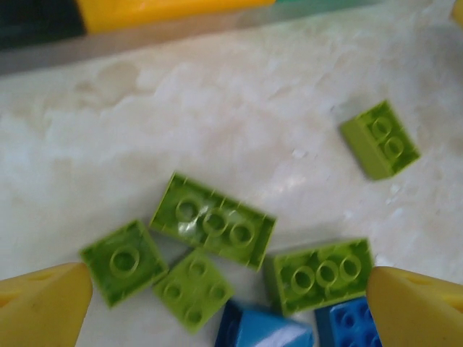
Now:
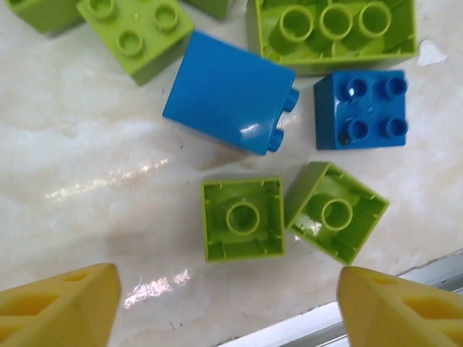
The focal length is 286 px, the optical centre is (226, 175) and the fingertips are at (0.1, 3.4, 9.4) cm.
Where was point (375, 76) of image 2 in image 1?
[357, 305]
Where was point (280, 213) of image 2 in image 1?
out of view
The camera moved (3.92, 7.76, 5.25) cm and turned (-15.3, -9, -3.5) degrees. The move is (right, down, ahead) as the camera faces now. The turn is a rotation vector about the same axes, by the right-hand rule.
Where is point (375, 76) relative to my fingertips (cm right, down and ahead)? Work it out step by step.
In image 1: (357, 305)
Lens distortion: small
With the camera's turn undone = (357, 305) rotated by (15.3, 9, 3.5) degrees = (395, 237)
Parallax in y = 237 - 76 = 161 px
Pixels from centre = 237 - 175 = 62 px
Depth = (focal length * move down - pixels from centre * move ahead) / parallax = (286 * 7.76 - 62 * 5.25) / 161 = (2219.36 - 325.5) / 161 = 1893.86 / 161 = 11.8 cm
Right of the camera = (x - centre x) * depth / focal length = (375 - 226) * 11.8 / 286 = 6.1 cm
Down from the camera = (y - centre y) * depth / focal length = (76 - 175) * 11.8 / 286 = -4.1 cm
From the fingertips = (right, down, depth) - fingertips = (6.1, -4.1, 11.8) - (0.1, 3.4, 9.4) = (6.0, -7.5, 2.4) cm
If I closed now, would that point be between the fingertips? no
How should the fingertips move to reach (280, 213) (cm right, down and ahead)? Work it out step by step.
In image 1: out of view, so can't triangulate
Depth by eye: about 11.0 cm
Right of the camera = (x - centre x) * depth / focal length = (280 - 226) * 11.0 / 286 = 2.1 cm
Down from the camera = (y - centre y) * depth / focal length = (213 - 175) * 11.0 / 286 = 1.5 cm
From the fingertips = (right, down, depth) - fingertips = (2.1, 1.5, 11.0) - (0.1, 3.4, 9.4) = (2.0, -1.9, 1.6) cm
If I closed now, would that point be between the fingertips? no
